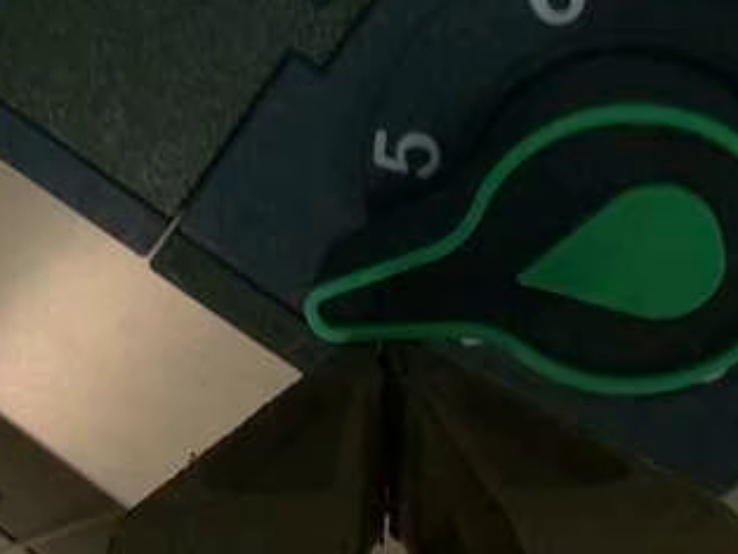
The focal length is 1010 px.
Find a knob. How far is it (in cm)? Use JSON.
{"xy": [604, 255], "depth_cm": 12.8}
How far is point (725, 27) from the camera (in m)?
0.13
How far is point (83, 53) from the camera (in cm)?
15.5
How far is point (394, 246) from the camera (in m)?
0.14
